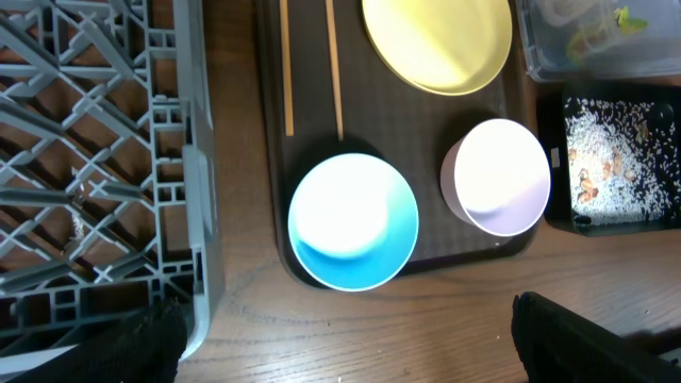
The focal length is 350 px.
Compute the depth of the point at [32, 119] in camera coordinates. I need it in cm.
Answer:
Approx. 25.7cm
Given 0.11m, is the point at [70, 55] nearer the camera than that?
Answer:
No
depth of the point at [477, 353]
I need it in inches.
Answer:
Approx. 15.2in
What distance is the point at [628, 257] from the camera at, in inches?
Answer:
Approx. 18.0in
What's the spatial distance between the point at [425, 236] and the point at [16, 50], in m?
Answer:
Approx. 0.369m
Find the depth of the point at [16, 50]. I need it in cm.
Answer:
Approx. 23.2cm
